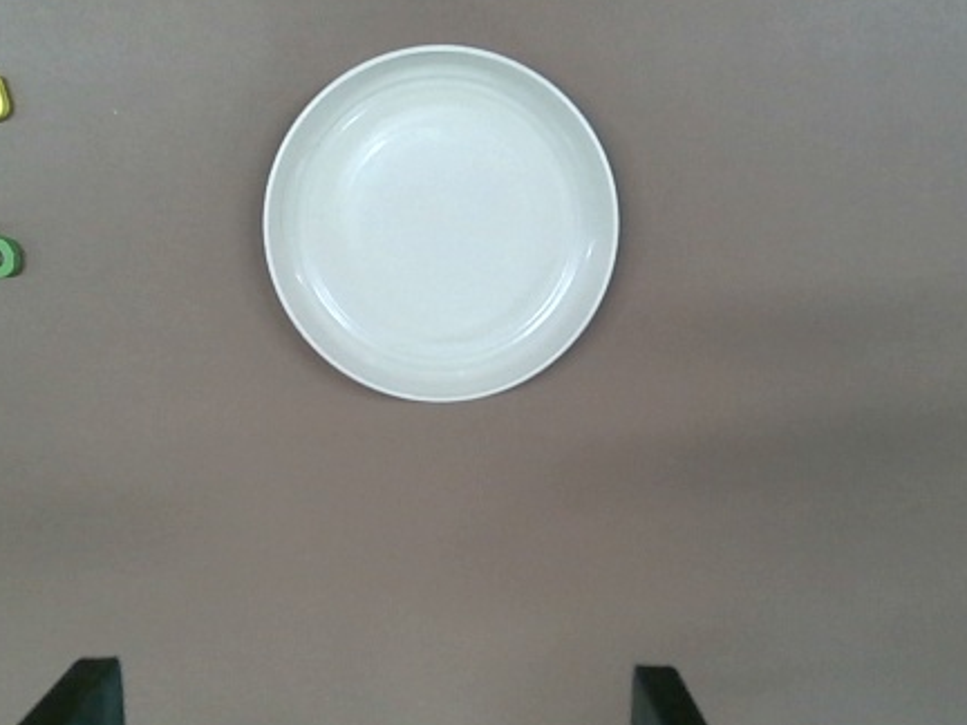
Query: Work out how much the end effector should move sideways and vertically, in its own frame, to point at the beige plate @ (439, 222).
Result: Shift 1.3 cm right and 10.4 cm up.
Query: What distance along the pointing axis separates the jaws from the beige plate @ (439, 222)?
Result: It's 35.5 cm.
